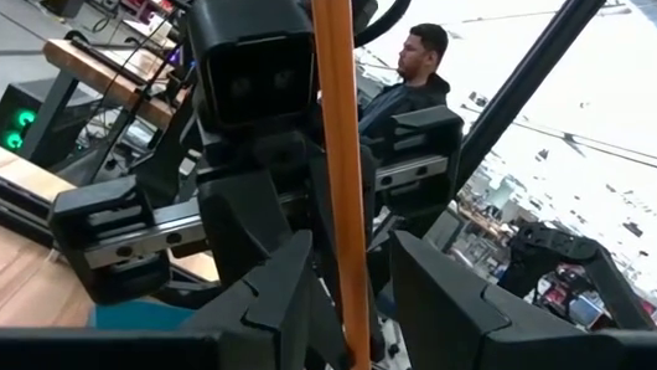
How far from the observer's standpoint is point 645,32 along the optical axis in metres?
2.744

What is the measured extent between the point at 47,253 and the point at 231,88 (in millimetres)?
510

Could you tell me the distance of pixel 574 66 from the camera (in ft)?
11.233

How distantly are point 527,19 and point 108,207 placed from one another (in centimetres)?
396.3

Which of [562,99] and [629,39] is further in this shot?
[562,99]

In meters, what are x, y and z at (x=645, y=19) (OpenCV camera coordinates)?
(2.066, -1.080, 2.619)

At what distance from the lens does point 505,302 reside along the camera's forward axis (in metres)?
0.069

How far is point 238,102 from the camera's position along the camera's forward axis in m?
0.180

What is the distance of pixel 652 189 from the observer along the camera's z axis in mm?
3422

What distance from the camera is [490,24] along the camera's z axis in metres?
3.605

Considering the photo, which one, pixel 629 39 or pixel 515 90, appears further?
pixel 629 39

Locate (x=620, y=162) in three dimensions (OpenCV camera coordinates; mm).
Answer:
(2556, -201, 3527)

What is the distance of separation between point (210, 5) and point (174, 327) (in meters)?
0.434

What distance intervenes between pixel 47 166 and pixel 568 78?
12.885ft

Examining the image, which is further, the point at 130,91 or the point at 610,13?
the point at 610,13

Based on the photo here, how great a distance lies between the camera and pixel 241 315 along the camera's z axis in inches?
2.46

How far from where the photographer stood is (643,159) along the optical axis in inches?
132.50

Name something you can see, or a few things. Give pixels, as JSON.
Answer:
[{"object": "orange pencil", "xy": [340, 165]}]
